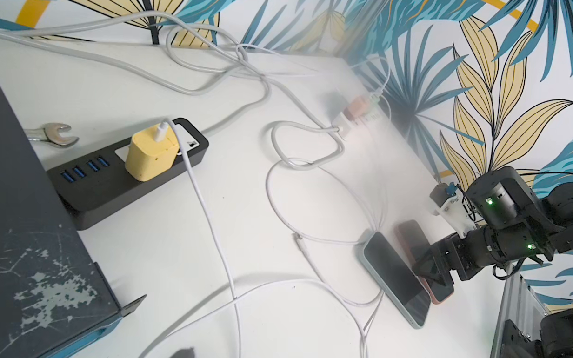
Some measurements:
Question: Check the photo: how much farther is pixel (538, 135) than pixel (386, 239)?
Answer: 90 mm

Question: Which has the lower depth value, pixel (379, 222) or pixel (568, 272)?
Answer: pixel (379, 222)

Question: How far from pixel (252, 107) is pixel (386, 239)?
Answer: 320 mm

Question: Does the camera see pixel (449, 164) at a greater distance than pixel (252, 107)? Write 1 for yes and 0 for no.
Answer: 1

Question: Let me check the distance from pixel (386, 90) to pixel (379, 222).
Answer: 457 mm

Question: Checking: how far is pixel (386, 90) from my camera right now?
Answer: 867 mm

